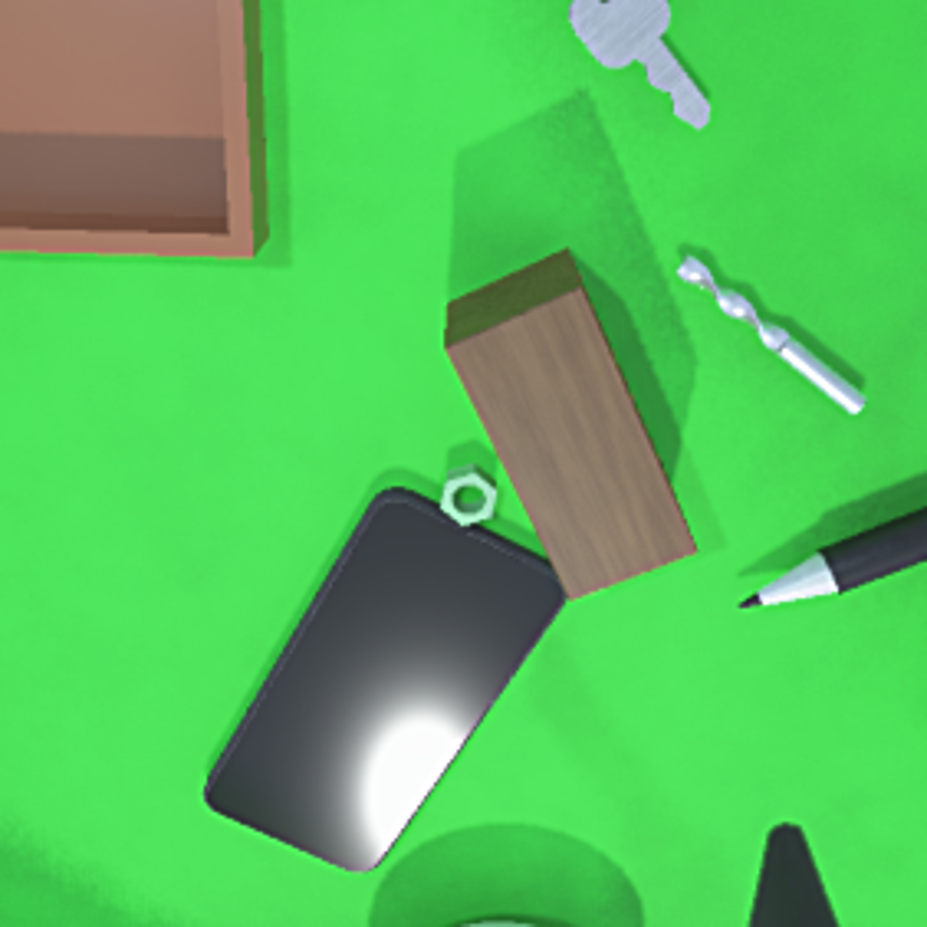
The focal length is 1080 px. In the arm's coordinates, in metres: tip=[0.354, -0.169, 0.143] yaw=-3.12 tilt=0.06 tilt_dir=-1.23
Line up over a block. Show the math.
Block: pixel (567, 425)
Spot straight below the gripper: (421, 298)
Gap right in the image ≈ 0.042 m
Gap up in the image ≈ -0.022 m
Image right, in the arm's axes = (cos(yaw), sin(yaw)) = (cos(-3.12), sin(-3.12)) = (-1.000, -0.022)
Image up, in the arm's axes = (-sin(yaw), cos(yaw)) = (0.022, -1.000)
Move = gap right × image right + gap up × image up = 0.042 × (-1.000, -0.022) + (-0.022) × (0.022, -1.000) = (-0.042, 0.021) m
Target = tip + move = (0.354, -0.169) + (-0.042, 0.021) = (0.312, -0.148) m
Length of the move = √((-0.042)² + 0.021²) = 0.047 m
Already lined up (within 0.02 m)? 0.047 ≥ 0.02, so no
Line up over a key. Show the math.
Key: pixel (636, 34)
Spot straight below the gripper: (421, 298)
Gap right in the image ≈ 0.057 m
Gap up in the image ≈ 0.075 m
Image right, in the arm's axes = (cos(yaw), sin(yaw)) = (cos(-3.12), sin(-3.12)) = (-1.000, -0.022)
Image up, in the arm's axes = (-sin(yaw), cos(yaw)) = (0.022, -1.000)
Move = gap right × image right + gap up × image up = 0.057 × (-1.000, -0.022) + 0.075 × (0.022, -1.000) = (-0.055, -0.076) m
Target = tip + move = (0.354, -0.169) + (-0.055, -0.076) = (0.299, -0.245) m
Length of the move = √((-0.055)² + (-0.076)²) = 0.094 m
Already lined up (within 0.02 m)? 0.094 ≥ 0.02, so no
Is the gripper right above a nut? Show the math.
Nut: pixel (481, 504)
Spot straight below the gripper: (421, 298)
Gap right in the image ≈ 0.021 m
Gap up in the image ≈ -0.065 m
Image right, in the arm's axes = (cos(yaw), sin(yaw)) = (cos(-3.12), sin(-3.12)) = (-1.000, -0.022)
Image up, in the arm's axes = (-sin(yaw), cos(yaw)) = (0.022, -1.000)
Move = gap right × image right + gap up × image up = 0.021 × (-1.000, -0.022) + (-0.065) × (0.022, -1.000) = (-0.022, 0.065) m
Target = tip + move = (0.354, -0.169) + (-0.022, 0.065) = (0.332, -0.104) m
Length of the move = √((-0.022)² + 0.065²) = 0.069 m
Lined up (within 0.02 m)? 0.069 ≥ 0.02, so no
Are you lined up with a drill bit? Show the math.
Drill bit: pixel (777, 336)
Spot straight below the gripper: (421, 298)
Gap right in the image ≈ 0.105 m
Gap up in the image ≈ -0.008 m
Image right, in the arm's axes = (cos(yaw), sin(yaw)) = (cos(-3.12), sin(-3.12)) = (-1.000, -0.022)
Image up, in the arm's axes = (-sin(yaw), cos(yaw)) = (0.022, -1.000)
Move = gap right × image right + gap up × image up = 0.105 × (-1.000, -0.022) + (-0.008) × (0.022, -1.000) = (-0.105, 0.006) m
Target = tip + move = (0.354, -0.169) + (-0.105, 0.006) = (0.249, -0.163) m
Length of the move = √((-0.105)² + 0.006²) = 0.105 m
Lined up (within 0.02 m)? 0.105 ≥ 0.02, so no
